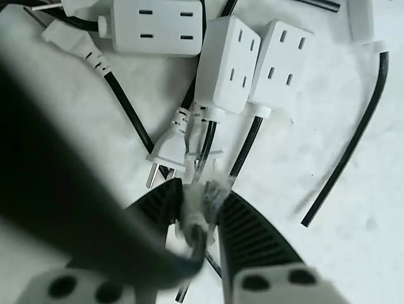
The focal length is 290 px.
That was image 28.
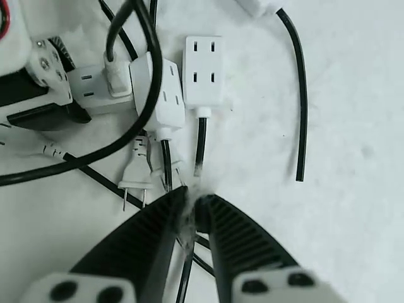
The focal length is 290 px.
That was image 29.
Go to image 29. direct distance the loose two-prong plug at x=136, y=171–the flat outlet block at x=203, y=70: 8.2 centimeters
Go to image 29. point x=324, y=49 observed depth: 21.7 centimeters
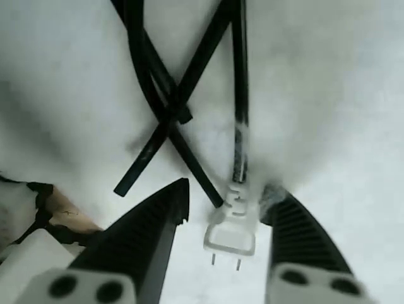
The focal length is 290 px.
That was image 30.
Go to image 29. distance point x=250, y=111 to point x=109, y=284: 16.5 centimeters
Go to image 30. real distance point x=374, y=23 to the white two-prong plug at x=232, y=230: 9.5 centimeters
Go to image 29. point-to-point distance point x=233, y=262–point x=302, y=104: 15.6 centimeters
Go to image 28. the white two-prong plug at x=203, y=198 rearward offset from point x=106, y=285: 4.9 centimeters
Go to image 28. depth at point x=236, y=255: 9.1 centimeters
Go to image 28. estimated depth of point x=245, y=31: 15.4 centimeters
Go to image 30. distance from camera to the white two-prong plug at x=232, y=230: 13.2 centimeters
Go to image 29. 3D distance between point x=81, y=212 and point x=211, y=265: 9.9 centimeters
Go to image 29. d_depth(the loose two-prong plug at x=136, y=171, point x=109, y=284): 12.1 centimeters
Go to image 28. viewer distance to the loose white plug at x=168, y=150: 17.2 centimeters
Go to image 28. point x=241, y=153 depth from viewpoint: 18.8 centimeters
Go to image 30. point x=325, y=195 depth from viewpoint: 10.9 centimeters
